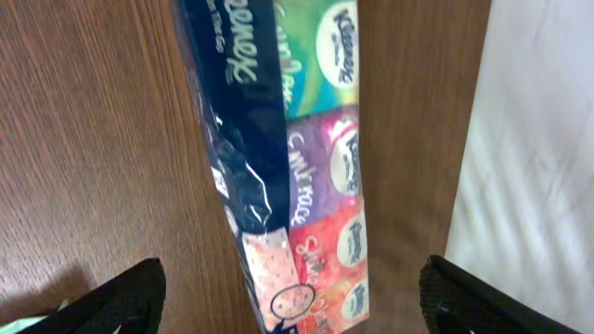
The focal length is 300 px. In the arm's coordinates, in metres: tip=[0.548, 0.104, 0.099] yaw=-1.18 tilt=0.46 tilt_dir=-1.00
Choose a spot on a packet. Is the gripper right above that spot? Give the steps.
Packet: pixel (271, 50)
Spot straight below the gripper: (246, 204)
Offset right in the image: about 0.013 m
Offset up in the image: about 0.065 m
Image right, in the arm's axes = (cos(yaw), sin(yaw)) = (cos(-1.18), sin(-1.18)) = (0.381, -0.925)
Image up, in the arm's axes = (-sin(yaw), cos(yaw)) = (0.925, 0.381)
Move = offset right * image right + offset up * image up = 0.013 * (0.381, -0.925) + 0.065 * (0.925, 0.381) = (0.065, 0.013) m
Goal = tip + move = (0.548, 0.104) + (0.065, 0.013) = (0.613, 0.117) m
Distance to move = sqrt(0.065^2 + 0.013^2) = 0.066 m
Lined up (within 0.02 m)? 0.066 >= 0.02, so no
